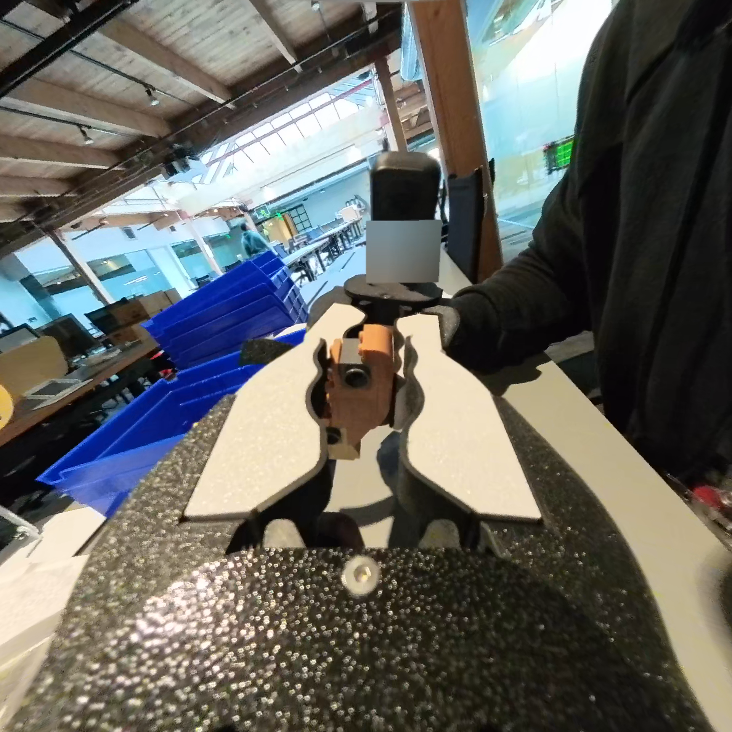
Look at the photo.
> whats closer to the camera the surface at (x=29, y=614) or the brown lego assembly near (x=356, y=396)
brown lego assembly near (x=356, y=396)
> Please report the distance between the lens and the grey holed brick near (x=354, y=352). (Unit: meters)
0.131
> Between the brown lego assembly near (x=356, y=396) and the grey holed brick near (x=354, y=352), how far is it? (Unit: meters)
0.022
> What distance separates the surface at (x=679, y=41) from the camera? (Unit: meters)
0.162
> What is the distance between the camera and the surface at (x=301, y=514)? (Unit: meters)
0.072
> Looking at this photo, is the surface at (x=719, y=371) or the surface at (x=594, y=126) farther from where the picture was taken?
surface at (x=594, y=126)
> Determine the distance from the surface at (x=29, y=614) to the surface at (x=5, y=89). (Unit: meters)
4.654
